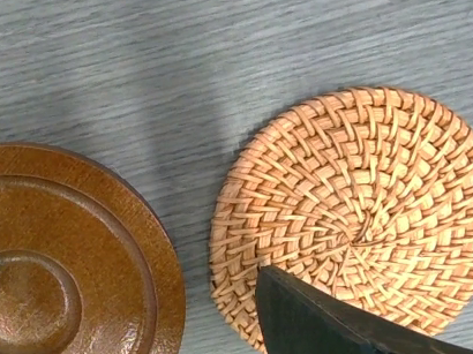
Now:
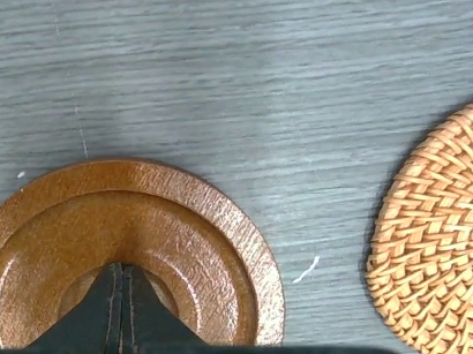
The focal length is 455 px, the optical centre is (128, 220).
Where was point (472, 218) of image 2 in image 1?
[297, 228]
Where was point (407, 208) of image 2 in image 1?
[233, 227]
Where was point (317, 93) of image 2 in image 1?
[125, 131]
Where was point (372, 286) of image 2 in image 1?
[218, 305]
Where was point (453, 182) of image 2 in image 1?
[272, 197]
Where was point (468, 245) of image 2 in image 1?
[300, 253]
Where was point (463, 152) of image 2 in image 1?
[273, 168]
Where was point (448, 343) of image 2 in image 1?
hidden
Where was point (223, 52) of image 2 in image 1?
[25, 106]
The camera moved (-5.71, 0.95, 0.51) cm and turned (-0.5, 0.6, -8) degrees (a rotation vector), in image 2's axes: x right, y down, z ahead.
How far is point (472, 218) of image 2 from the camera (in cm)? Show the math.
Match in image 1: (297, 228)
Lens distortion: too large to triangulate
Estimated depth ≈ 14.3 cm
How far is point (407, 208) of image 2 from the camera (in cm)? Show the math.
Match in image 1: (233, 227)
Lens distortion: small
Corrected for the turn = (233, 227) rotated by (0.5, -0.6, 8) degrees = (226, 237)
Parallax in x = 226 - 407 = -181 px
Pixels from centre = 226 - 128 = 98 px
Depth = (focal length × move right - pixels from centre × move ahead) / parallax = (455 × (-5.71) - 98 × 0.51) / (-181) = (-2598.05 - 49.98) / (-181) = -2648.03 / (-181) = 14.6 cm
